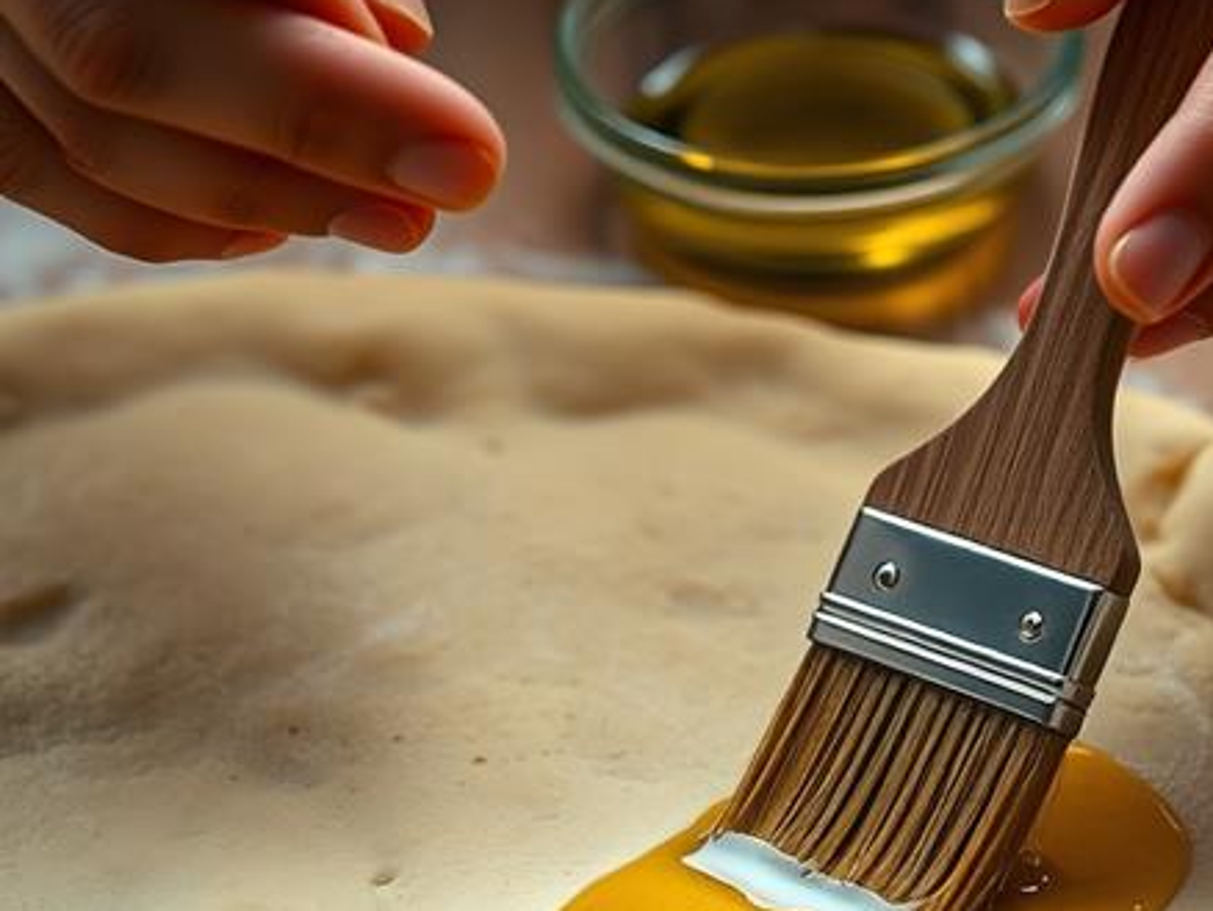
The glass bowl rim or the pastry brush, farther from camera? The glass bowl rim.
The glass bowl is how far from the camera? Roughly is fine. 730 mm.
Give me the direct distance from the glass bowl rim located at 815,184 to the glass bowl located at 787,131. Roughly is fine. 40 mm.
